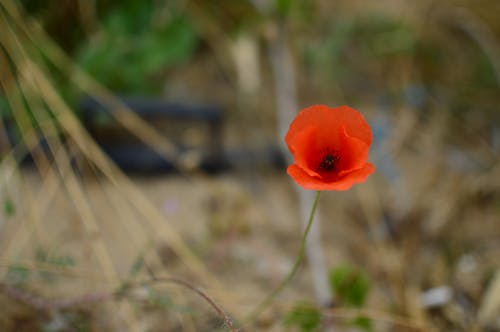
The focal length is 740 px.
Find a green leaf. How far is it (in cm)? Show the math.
Location: (350, 285)
Edge pixels: (335, 268), (364, 302)
Size in the image = √((364 − 335)² + (302 − 268)²) = 45 px
Actual size ≈ 3.2 cm
Distance = focal length × actual size / size in the image = 740 × 3.2 / 45 = 52.6 cm
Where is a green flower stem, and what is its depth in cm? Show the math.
Location: (292, 270)
Edge pixels: (252, 320), (320, 191)
Size in the image = √((320 − 252)² + (320 − 191)²) = 146 px
Actual size ≈ 9.3 cm
Distance = focal length × actual size / size in the image = 740 × 9.3 / 146 = 47.1 cm
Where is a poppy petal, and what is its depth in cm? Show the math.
Location: (329, 185)
Edge pixels: (288, 174), (374, 170)
Size in the image = √((374 − 288)² + (174 − 170)²) = 86 px
Actual size ≈ 4.6 cm
Distance = focal length × actual size / size in the image = 740 × 4.6 / 86 = 39.6 cm
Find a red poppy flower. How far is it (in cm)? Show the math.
Location: (329, 148)
Edge pixels: (322, 105), (335, 189)
Size in the image = √((335 − 322)² + (189 − 105)²) = 85 px
Actual size ≈ 4.9 cm
Distance = focal length × actual size / size in the image = 740 × 4.9 / 85 = 42.7 cm
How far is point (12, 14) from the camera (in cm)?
63.5
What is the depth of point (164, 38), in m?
0.736
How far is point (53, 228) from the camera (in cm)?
59.7
